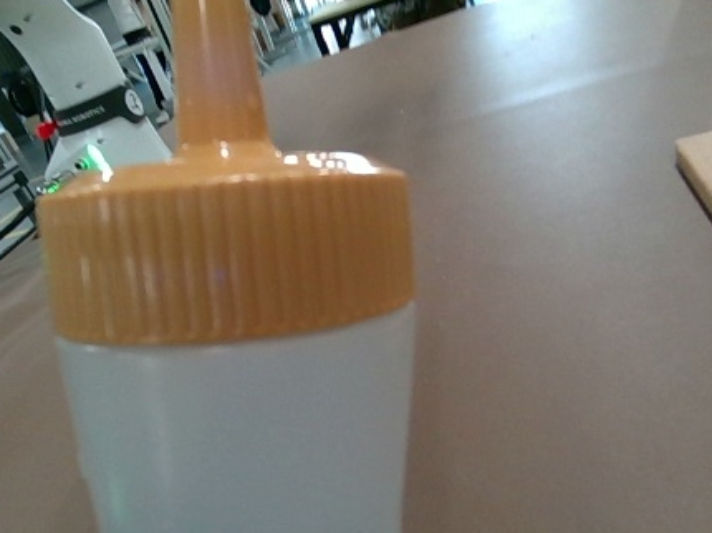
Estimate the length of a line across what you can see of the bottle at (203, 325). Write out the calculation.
True size ≈ 4.8 cm
Edges: (57, 330), (413, 318)
Size in pixels = √((413 − 57)² + (330 − 318)²) = 356 px
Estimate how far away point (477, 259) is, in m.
0.468
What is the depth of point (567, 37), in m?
0.924
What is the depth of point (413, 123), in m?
0.810
